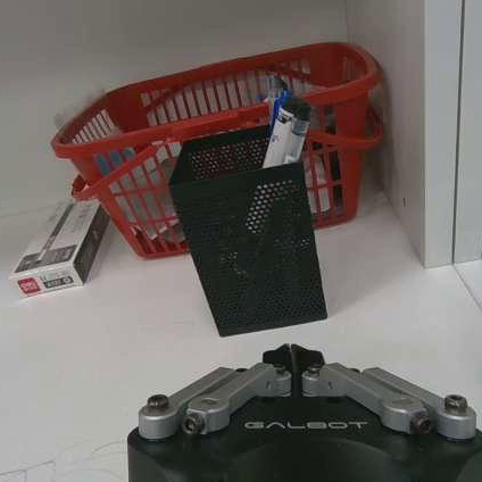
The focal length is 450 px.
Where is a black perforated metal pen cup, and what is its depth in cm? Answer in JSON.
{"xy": [244, 215], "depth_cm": 24.2}
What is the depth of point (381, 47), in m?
0.319
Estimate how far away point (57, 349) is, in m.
0.314
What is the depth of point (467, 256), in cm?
30.3
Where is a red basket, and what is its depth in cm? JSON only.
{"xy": [121, 143], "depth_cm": 30.4}
